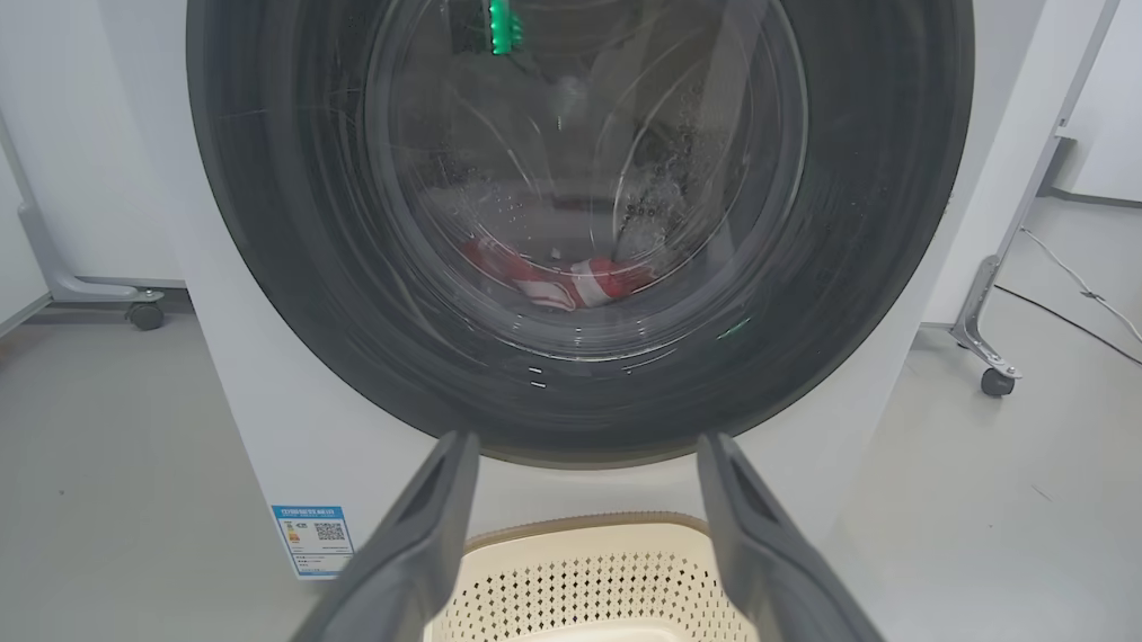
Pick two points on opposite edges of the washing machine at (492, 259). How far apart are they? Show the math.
True size ≈ 55.0 cm
Edge pixels: (180, 259), (940, 259)
Apparent size = 940 - 180 = 760 px
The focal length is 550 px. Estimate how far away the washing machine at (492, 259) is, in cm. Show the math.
Distance from the camera = focal length · true size / apparent size = 550 · 55.0 / 760 = 39.8 cm
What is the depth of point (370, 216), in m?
0.37
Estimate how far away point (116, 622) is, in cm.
52.9
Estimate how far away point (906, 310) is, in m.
0.44
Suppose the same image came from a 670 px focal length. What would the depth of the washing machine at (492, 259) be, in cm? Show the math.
Distance from the camera = focal length · true size / apparent size = 670 · 55.0 / 760 = 48.5 cm
